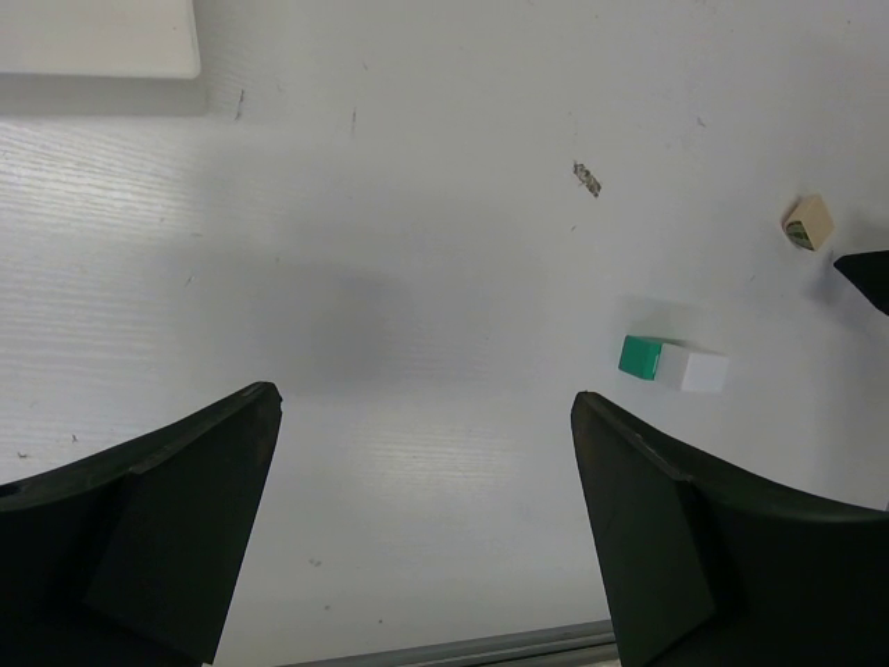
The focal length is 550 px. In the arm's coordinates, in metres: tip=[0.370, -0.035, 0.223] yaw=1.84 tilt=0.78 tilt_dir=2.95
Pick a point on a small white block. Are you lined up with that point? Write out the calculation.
Small white block: pixel (686, 368)
Where the gripper would land if it went straight down: (300, 303)
Gap right in the picture ≈ 0.267 m
Gap up in the picture ≈ -0.055 m
Picture right, in the arm's axes = (cos(yaw), sin(yaw)) = (cos(1.84), sin(1.84)) = (-0.266, 0.964)
Picture up, in the arm's axes = (-sin(yaw), cos(yaw)) = (-0.964, -0.266)
Move = gap right * picture right + gap up * picture up = 0.267 * (-0.266, 0.964) + (-0.055) * (-0.964, -0.266) = (-0.018, 0.272) m
Goal = tip + move = (0.370, -0.035) + (-0.018, 0.272) = (0.352, 0.237) m
Length of the move = sqrt((-0.018)^2 + 0.272^2) = 0.273 m
Lined up (within 0.02 m)? 0.273 >= 0.02, so no
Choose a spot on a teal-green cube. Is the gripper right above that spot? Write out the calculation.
Teal-green cube: pixel (641, 355)
Where the gripper would land if it went straight down: (300, 303)
Gap right in the picture ≈ 0.258 m
Gap up in the picture ≈ -0.053 m
Picture right, in the arm's axes = (cos(yaw), sin(yaw)) = (cos(1.84), sin(1.84)) = (-0.266, 0.964)
Picture up, in the arm's axes = (-sin(yaw), cos(yaw)) = (-0.964, -0.266)
Move = gap right * picture right + gap up * picture up = 0.258 * (-0.266, 0.964) + (-0.053) * (-0.964, -0.266) = (-0.018, 0.263) m
Goal = tip + move = (0.370, -0.035) + (-0.018, 0.263) = (0.352, 0.228) m
Length of the move = sqrt((-0.018)^2 + 0.263^2) = 0.264 m
Lined up (within 0.02 m)? 0.264 >= 0.02, so no
